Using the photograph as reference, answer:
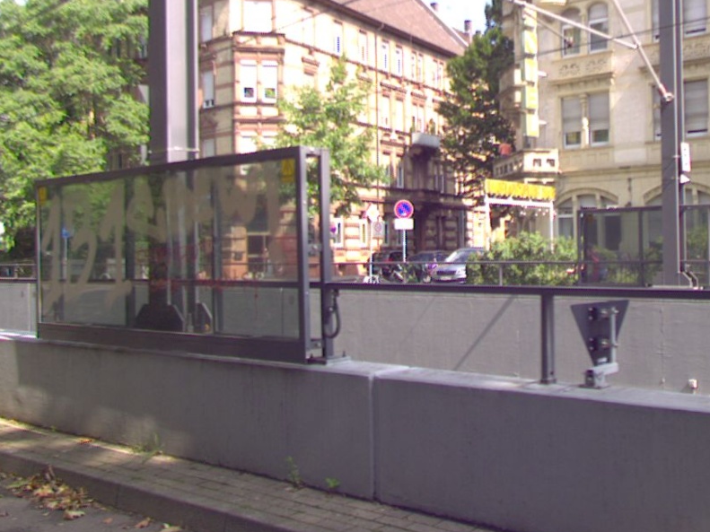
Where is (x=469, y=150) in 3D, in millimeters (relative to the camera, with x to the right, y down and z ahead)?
(7404, -7166, 56262)

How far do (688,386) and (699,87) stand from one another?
22.0m

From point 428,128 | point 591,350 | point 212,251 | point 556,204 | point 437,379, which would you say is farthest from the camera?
point 428,128

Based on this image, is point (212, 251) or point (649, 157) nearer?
point (212, 251)

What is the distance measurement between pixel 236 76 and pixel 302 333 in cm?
4456

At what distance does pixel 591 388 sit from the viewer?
41.2 feet

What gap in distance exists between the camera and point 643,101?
105 ft

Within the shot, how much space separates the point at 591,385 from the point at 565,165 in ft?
75.2

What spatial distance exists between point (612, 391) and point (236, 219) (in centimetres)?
846

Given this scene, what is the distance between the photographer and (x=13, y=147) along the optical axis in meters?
46.7

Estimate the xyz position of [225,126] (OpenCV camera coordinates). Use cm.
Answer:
(-690, -736, 4923)

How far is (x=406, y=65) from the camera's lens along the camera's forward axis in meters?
60.6

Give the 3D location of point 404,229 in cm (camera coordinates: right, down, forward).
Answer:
(170, -119, 2982)

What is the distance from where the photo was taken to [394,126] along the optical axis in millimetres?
59283

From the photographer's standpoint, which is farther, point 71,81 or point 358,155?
point 71,81

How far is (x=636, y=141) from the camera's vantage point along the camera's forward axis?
32175 mm

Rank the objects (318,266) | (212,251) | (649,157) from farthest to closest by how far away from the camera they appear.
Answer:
(649,157)
(212,251)
(318,266)

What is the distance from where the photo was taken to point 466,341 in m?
14.1

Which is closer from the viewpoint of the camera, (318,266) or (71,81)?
(318,266)

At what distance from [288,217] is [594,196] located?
3008 centimetres

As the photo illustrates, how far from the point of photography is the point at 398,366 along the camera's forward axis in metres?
15.2

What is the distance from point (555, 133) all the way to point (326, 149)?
1218 inches

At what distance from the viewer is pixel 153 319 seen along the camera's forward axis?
6.02m
